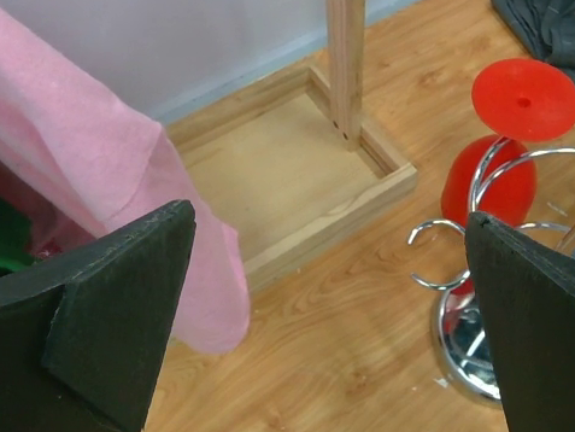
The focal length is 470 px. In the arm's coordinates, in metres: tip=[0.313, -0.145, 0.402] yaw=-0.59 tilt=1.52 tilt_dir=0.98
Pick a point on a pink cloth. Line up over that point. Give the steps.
Pink cloth: pixel (59, 129)
Where the gripper would land: (353, 414)
Gap right in the picture ≈ -0.107 m
Gap up in the picture ≈ 0.043 m
Picture right, in the arm's axes = (cos(yaw), sin(yaw)) = (cos(-0.59), sin(-0.59)) = (0.831, -0.556)
Picture up, in the arm's axes = (-sin(yaw), cos(yaw)) = (0.556, 0.831)
Move = gap right * picture right + gap up * picture up = -0.107 * (0.831, -0.556) + 0.043 * (0.556, 0.831) = (-0.065, 0.095) m
Target = tip + move = (0.313, -0.145) + (-0.065, 0.095) = (0.248, -0.050) m
Distance to move = sqrt((-0.065)^2 + 0.095^2) = 0.115 m
Lined up to begin with (within 0.02 m)? 0.115 >= 0.02, so no
